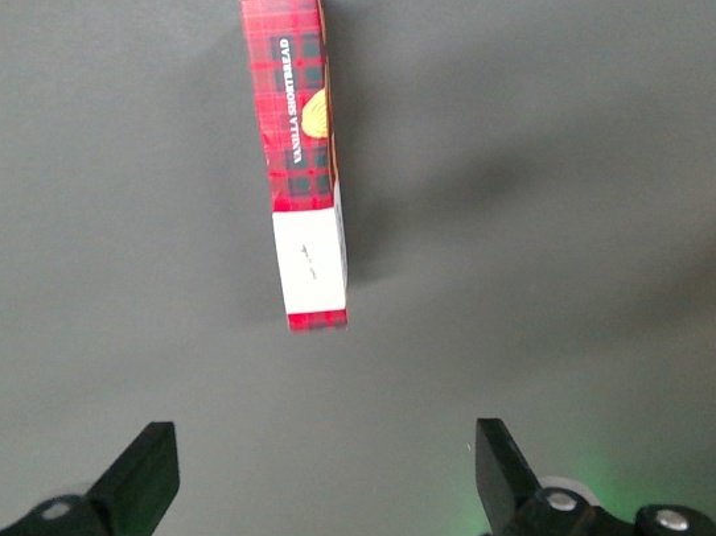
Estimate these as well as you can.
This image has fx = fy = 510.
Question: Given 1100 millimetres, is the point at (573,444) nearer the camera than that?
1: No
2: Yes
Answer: 2

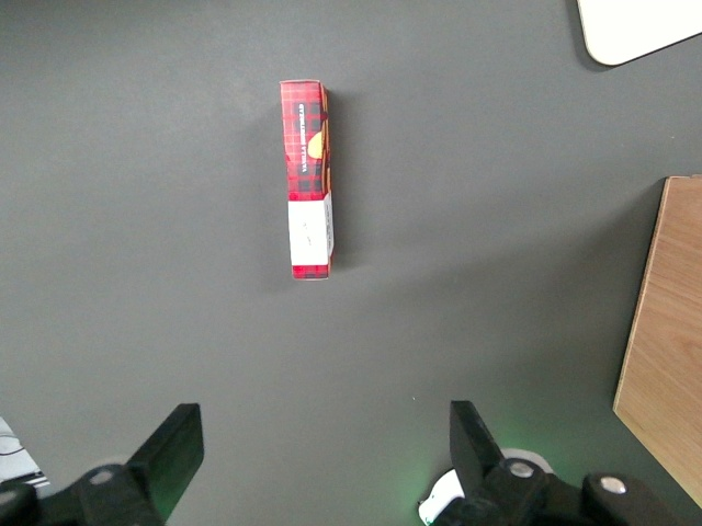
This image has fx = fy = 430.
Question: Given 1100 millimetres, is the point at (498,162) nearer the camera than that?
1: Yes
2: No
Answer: 1

